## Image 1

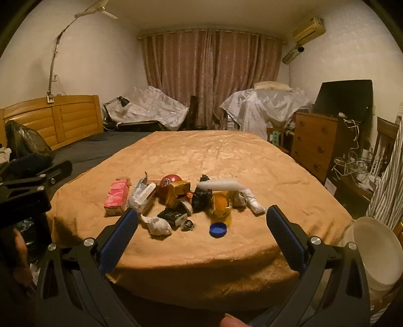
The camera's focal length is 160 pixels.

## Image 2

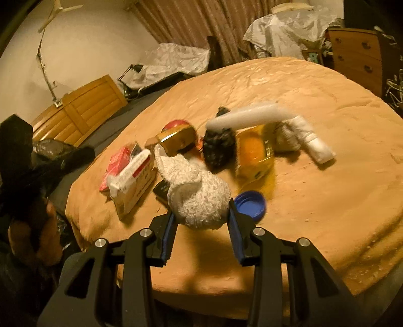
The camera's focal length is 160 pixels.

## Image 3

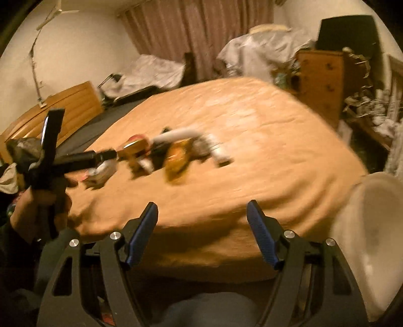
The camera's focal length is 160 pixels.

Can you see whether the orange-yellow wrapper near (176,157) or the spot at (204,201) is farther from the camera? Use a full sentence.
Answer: For the orange-yellow wrapper near (176,157) versus the spot at (204,201), the deeper object is the orange-yellow wrapper near (176,157).
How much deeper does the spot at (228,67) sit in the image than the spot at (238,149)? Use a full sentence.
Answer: With the spot at (238,149) set to zero depth, the spot at (228,67) sits at 64.1 in.
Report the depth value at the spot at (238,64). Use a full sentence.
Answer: The estimated depth of the spot at (238,64) from the camera is 70.6 in.
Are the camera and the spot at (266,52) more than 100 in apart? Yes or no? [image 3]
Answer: no
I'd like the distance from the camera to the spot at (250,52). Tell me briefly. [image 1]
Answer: The depth at the spot at (250,52) is 87.0 in.
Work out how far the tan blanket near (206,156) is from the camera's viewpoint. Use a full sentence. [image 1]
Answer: Relative to the camera, the tan blanket near (206,156) sits at a depth of 33.5 in.
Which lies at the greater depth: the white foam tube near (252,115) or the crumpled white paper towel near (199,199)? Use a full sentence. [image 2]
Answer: Of the white foam tube near (252,115) and the crumpled white paper towel near (199,199), the one sitting further away is the white foam tube.
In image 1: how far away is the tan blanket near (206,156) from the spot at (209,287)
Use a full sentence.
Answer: In the real scene, the spot at (209,287) and the tan blanket near (206,156) are separated by 26.8 in, point to point.
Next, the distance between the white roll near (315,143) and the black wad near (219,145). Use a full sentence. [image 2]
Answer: A string stretched from the white roll near (315,143) to the black wad near (219,145) would measure 5.6 in.
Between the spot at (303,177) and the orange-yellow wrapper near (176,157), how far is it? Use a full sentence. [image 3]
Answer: The 3D distance between the orange-yellow wrapper near (176,157) and the spot at (303,177) comes to 9.9 in.
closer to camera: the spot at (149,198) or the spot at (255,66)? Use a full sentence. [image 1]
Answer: Between the spot at (149,198) and the spot at (255,66), the lens is nearest to the spot at (149,198).
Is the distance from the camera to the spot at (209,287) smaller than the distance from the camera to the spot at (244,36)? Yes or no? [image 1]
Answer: yes
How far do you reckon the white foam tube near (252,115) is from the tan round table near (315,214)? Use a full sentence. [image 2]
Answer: Taking depth into account, the white foam tube near (252,115) and the tan round table near (315,214) are 6.1 in apart.
